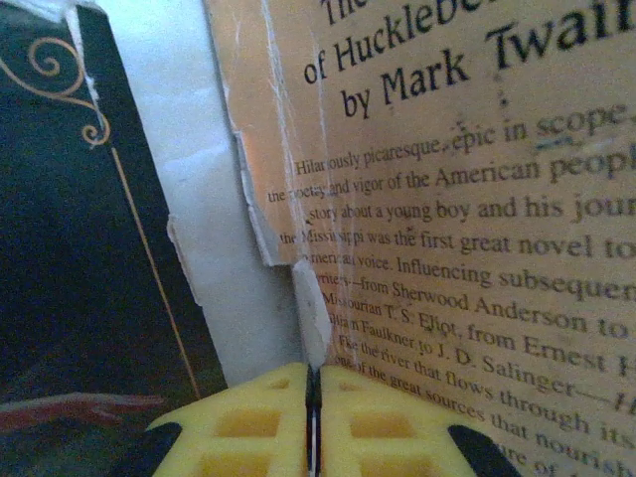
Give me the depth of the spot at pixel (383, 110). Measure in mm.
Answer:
The depth is 62 mm.
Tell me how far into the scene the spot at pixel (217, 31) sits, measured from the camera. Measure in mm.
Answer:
Estimated at 79 mm.
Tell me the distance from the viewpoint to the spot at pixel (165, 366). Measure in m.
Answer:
Maybe 0.075 m.
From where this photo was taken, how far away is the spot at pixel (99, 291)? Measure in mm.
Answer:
67 mm, roughly.
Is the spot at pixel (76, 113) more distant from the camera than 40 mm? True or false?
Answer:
true
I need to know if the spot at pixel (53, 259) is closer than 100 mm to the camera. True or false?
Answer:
true
